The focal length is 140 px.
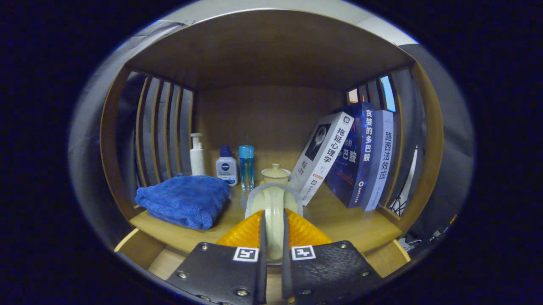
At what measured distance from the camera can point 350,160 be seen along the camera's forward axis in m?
0.285

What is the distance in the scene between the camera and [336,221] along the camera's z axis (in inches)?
9.11

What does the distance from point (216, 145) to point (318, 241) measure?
1.475 ft

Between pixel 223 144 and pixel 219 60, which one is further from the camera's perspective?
pixel 223 144

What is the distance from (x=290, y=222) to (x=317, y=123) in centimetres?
39.7

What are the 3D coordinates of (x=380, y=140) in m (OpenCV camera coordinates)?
(0.208, -0.041, 0.216)

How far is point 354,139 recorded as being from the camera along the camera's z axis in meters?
0.264

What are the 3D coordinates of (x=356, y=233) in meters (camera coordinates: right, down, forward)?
(0.146, 0.157, 0.183)

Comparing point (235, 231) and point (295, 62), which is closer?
point (235, 231)

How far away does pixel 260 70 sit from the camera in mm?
295

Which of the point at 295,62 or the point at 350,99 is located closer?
the point at 295,62

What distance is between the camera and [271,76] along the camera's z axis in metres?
0.336

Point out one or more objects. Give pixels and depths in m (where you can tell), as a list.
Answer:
- lid (276,171): 0.361 m
- small white bottle (226,167): 0.385 m
- folded blue towel (182,201): 0.186 m
- pale green teapot (275,199)
- clear blue bottle (246,166)
- pump bottle (197,154): 0.369 m

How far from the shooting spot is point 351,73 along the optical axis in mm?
248

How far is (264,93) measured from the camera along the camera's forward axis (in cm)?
41.1

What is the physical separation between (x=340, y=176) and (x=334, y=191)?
0.057m

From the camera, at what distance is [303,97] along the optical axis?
0.415 metres

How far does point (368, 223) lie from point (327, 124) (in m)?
0.281
